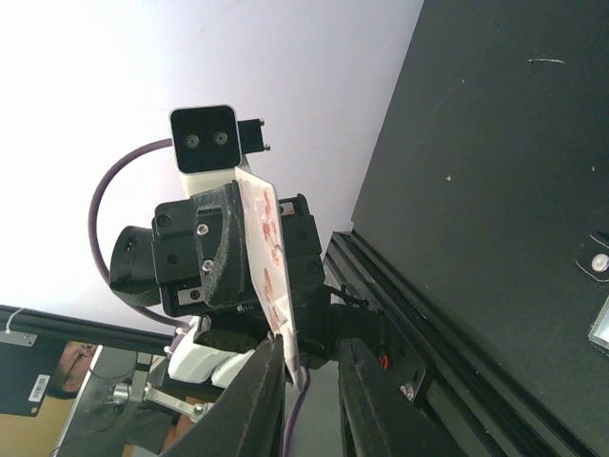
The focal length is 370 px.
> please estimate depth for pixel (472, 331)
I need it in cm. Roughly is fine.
It's 30 cm away.
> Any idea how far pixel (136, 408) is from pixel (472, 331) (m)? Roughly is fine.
Roughly 0.84 m.
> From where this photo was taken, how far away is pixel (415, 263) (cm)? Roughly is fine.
About 41 cm from the camera.
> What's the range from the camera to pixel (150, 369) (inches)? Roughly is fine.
Maybe 33 in.
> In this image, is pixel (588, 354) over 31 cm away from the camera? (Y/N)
N.
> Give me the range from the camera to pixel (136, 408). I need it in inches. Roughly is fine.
About 34 in.
